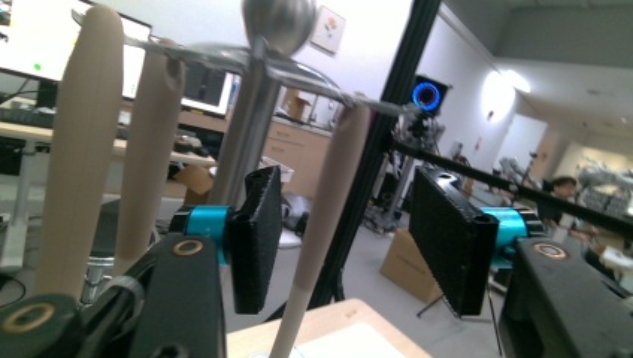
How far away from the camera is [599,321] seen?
4.9 cm

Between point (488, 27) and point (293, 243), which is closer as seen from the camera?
point (293, 243)

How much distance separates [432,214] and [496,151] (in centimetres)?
640.2

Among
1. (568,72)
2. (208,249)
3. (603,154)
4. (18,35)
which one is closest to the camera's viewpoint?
(208,249)

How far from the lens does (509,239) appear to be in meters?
0.075

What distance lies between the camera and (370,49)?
376.3 cm

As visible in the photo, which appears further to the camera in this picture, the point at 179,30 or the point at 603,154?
the point at 603,154

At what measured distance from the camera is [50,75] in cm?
133.9

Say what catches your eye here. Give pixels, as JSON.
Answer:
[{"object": "hanging wooden utensil handle", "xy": [324, 217]}]

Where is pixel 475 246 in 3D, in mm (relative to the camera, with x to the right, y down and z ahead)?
(35, 15, 71)

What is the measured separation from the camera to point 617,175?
2210mm

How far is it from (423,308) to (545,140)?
4.407 m

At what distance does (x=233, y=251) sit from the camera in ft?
0.261

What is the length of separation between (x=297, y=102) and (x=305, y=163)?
0.667 m

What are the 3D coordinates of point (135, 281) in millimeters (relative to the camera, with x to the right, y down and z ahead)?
(-37, 21, 66)

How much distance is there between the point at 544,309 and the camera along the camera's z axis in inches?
2.10

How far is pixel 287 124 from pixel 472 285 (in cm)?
298.6

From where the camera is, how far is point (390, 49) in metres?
3.915
